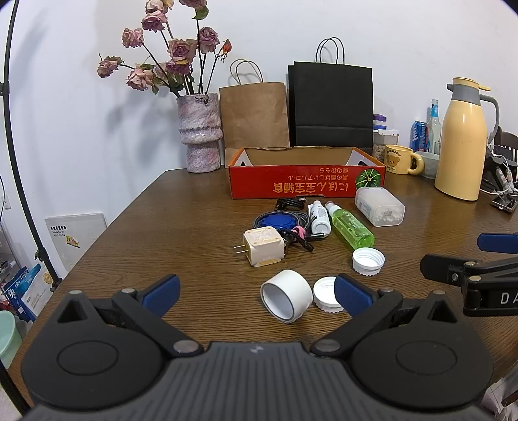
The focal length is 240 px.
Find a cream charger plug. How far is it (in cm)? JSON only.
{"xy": [262, 246], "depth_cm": 28.5}
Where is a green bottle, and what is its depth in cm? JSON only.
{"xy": [351, 227], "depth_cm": 31.5}
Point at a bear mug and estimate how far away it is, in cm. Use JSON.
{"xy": [399, 159], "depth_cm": 62.4}
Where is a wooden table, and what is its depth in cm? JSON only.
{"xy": [194, 227], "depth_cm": 40.3}
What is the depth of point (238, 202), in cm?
48.7
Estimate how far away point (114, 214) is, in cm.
89.1
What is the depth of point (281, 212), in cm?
39.5
